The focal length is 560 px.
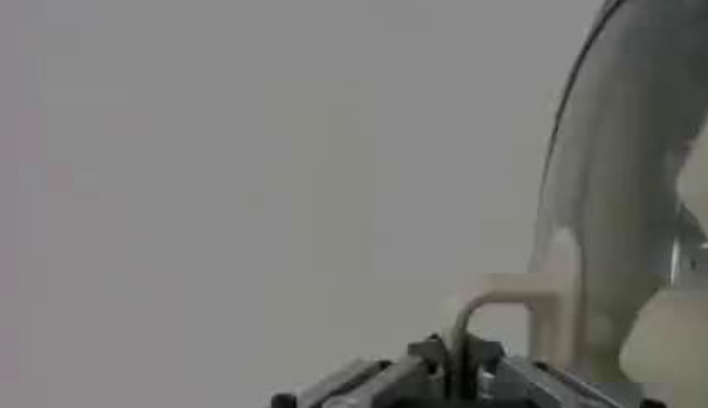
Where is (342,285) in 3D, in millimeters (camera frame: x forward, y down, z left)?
(490, 70, 9)

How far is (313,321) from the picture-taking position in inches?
19.50

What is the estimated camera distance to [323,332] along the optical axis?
1.621ft

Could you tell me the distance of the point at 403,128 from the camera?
477 millimetres

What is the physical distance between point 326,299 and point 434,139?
0.17 meters

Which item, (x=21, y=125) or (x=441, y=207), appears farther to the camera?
(x=21, y=125)

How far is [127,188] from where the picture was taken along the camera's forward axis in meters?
0.51

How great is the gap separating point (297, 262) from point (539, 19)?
29.2cm

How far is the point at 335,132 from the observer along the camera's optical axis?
486 mm

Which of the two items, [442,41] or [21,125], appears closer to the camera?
[442,41]

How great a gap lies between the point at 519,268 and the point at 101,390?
1.242 feet

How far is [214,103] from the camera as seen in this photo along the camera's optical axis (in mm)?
499

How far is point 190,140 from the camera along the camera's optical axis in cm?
50.2

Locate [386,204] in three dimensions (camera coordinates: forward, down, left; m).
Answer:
(0.482, 0.000, -0.029)

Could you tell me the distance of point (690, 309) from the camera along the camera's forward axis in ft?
0.81

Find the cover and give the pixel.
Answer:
(608, 181)

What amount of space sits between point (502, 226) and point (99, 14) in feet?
1.27
